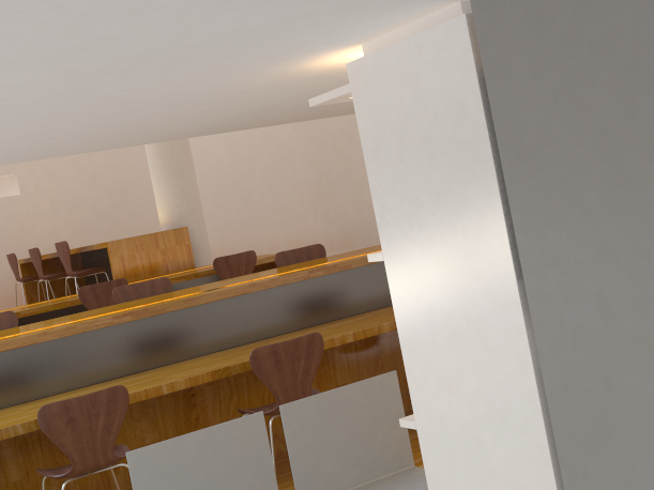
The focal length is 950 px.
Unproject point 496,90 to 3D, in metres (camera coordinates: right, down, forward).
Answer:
(0.26, -0.24, 1.49)

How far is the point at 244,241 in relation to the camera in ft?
37.3

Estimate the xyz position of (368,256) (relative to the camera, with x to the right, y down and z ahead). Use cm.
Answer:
(8, 2, 187)

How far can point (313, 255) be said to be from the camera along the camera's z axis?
20.8 ft

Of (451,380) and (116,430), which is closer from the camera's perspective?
(451,380)

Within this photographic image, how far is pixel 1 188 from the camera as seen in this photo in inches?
444

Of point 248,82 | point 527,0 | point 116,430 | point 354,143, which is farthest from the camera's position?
point 354,143

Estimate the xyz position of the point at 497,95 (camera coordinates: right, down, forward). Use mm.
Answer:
(262, -231, 1493)

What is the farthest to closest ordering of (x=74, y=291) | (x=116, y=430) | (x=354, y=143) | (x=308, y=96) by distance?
(x=74, y=291)
(x=354, y=143)
(x=116, y=430)
(x=308, y=96)

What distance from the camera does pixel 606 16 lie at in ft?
4.26

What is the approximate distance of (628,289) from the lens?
4.44 ft

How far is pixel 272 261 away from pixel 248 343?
9.39 feet

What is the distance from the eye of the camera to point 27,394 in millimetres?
4448

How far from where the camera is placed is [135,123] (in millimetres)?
2293

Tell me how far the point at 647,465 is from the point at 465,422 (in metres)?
0.39

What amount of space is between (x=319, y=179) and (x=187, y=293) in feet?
15.2

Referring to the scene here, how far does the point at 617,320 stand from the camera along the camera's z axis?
1.38m

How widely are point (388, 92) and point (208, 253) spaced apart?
24.1ft

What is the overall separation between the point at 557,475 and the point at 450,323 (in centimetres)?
31

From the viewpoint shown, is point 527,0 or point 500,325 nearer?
point 527,0

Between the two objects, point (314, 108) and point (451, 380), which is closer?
point (451, 380)

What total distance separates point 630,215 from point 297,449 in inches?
74.3

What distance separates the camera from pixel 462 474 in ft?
5.74
